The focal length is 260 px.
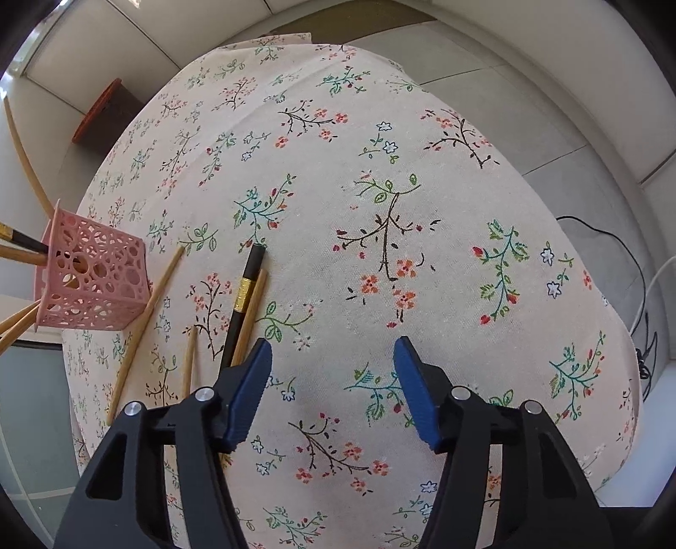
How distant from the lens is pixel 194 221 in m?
0.177

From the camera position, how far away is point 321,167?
152 mm

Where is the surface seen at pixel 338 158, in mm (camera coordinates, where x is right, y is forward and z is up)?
(3, 150, 75)

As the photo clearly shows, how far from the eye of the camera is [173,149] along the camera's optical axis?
0.690 ft

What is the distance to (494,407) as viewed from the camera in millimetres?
70

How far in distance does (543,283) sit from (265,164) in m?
0.189

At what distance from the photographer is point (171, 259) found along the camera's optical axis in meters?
0.176

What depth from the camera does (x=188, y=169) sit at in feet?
0.631

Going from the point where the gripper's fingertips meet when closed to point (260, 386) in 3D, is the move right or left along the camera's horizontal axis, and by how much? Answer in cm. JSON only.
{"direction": "left", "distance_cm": 3.1}

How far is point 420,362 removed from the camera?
9.6cm

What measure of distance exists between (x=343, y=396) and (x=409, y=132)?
160 millimetres

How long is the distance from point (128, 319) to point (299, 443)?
0.596 feet

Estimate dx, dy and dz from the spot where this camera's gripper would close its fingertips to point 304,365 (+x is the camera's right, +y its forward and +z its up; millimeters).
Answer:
(-17, 5, -10)

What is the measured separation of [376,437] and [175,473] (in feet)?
0.608

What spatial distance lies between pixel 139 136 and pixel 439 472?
0.452 meters

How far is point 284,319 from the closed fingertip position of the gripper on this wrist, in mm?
34

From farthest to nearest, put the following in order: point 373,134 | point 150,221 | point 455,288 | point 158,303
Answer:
point 150,221
point 158,303
point 373,134
point 455,288

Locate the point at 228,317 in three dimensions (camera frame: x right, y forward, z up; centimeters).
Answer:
(-6.6, 15.3, -2.4)

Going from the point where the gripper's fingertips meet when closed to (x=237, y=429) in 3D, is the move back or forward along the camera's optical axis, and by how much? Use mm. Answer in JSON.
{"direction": "back", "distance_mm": 59}

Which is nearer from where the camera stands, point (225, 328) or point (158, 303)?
point (225, 328)

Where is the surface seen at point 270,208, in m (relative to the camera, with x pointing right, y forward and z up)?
(-0.040, 0.158, 0.045)

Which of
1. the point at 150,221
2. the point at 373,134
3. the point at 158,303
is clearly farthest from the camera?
the point at 150,221

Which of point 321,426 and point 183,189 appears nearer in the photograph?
point 321,426

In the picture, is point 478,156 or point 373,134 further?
point 373,134

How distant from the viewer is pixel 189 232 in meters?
0.176

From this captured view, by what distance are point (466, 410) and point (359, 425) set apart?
70 mm

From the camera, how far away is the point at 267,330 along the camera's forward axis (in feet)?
0.472
